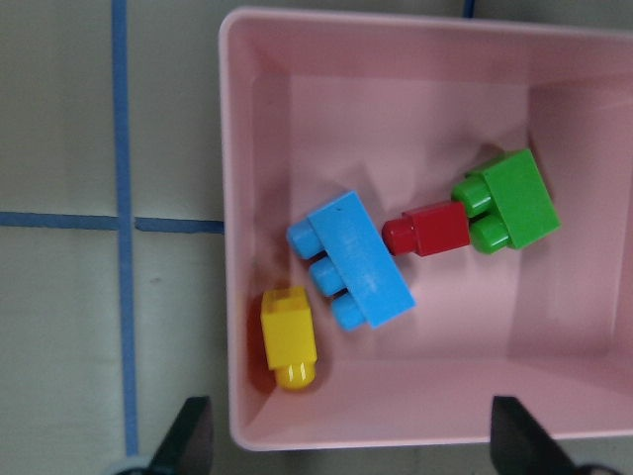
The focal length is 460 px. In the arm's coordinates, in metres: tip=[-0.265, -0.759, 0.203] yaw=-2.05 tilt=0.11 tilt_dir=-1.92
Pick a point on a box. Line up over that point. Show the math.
Box: pixel (396, 421)
Where the gripper would land: (310, 289)
Error right in the picture ~ 0.046 m
Error up in the picture ~ -0.072 m
Picture right, in the arm's axes = (cos(yaw), sin(yaw)) = (cos(-2.05), sin(-2.05)) = (-0.461, -0.887)
Picture up, in the arm's axes = (-sin(yaw), cos(yaw)) = (0.887, -0.461)
Move = error right * picture right + error up * picture up = 0.046 * (-0.461, -0.887) + (-0.072) * (0.887, -0.461) = (-0.085, -0.008) m
New position = tip + move = (-0.265, -0.759) + (-0.085, -0.008) = (-0.350, -0.767) m
Distance to move = sqrt((-0.085)**2 + (-0.008)**2) = 0.085 m
Lined up to begin with (within 0.02 m)? 0.085 >= 0.02, so no
